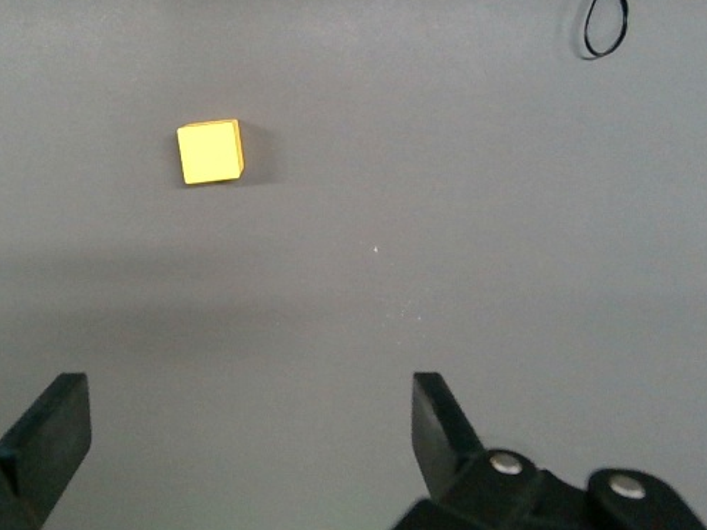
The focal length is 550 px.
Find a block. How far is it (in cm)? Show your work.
Location: (210, 144)
Opposite edges: (207, 121), (214, 182)
Apparent span = √((214 - 207)² + (182 - 121)²) = 61 px
True span ≈ 5.4 cm
Distance = focal length · true span / apparent span = 550 · 5.4 / 61 = 48.7 cm
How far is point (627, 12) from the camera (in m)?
0.508
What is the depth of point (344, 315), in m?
0.564
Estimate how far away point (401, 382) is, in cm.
57.7
